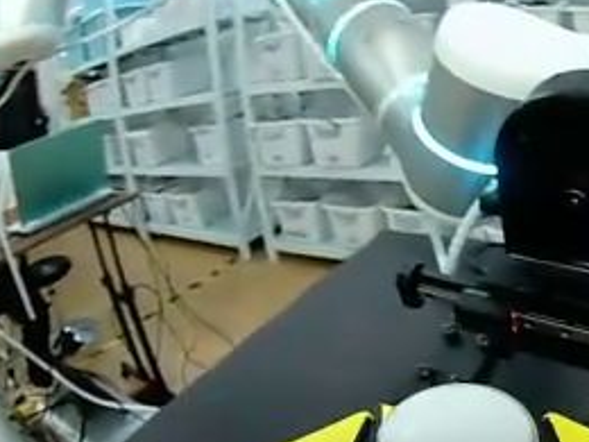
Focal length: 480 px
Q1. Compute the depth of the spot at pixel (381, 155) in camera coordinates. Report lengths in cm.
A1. approx. 213 cm

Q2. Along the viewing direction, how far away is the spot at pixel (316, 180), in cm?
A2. approx. 241 cm

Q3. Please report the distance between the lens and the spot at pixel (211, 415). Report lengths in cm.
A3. approx. 43 cm

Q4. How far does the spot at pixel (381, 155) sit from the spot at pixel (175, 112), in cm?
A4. approx. 161 cm

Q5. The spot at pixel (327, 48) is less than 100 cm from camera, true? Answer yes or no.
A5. yes

